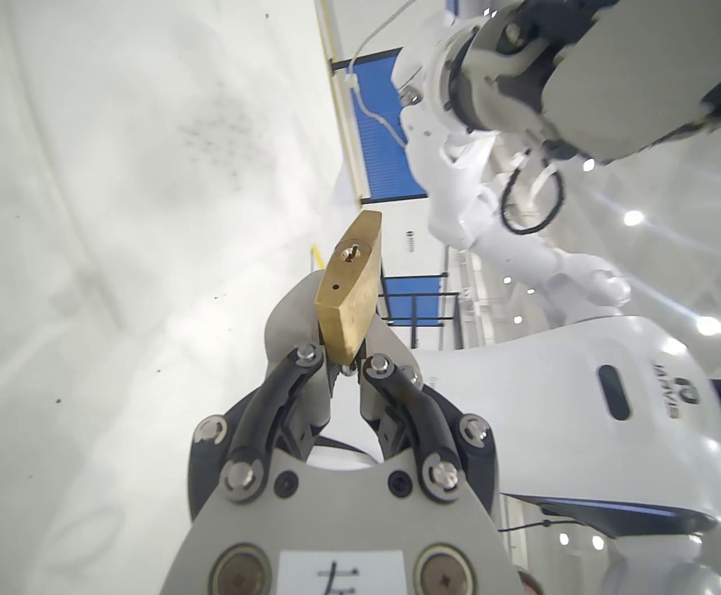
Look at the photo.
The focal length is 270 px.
### The point at 493,358 is how far from the camera? Use mm.
I'd say 425 millimetres.

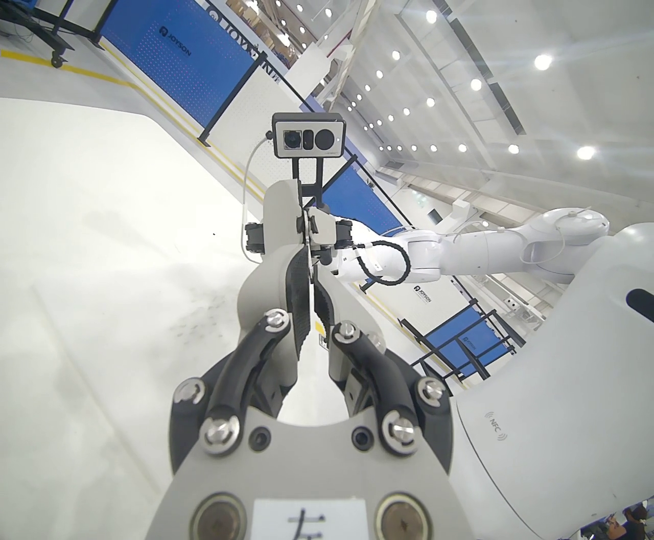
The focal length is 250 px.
### The point at 410,378 is how far from the camera? Use mm.
I'd say 79 millimetres.

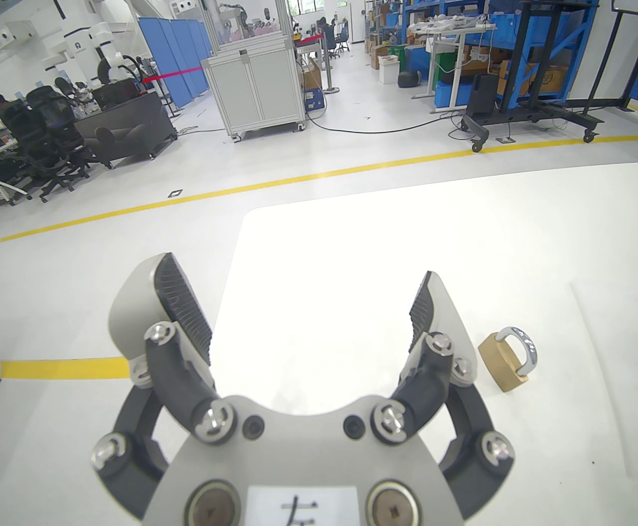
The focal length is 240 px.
### The point at 121,35 is how far from the camera? Use mm.
I'd say 3528 millimetres.

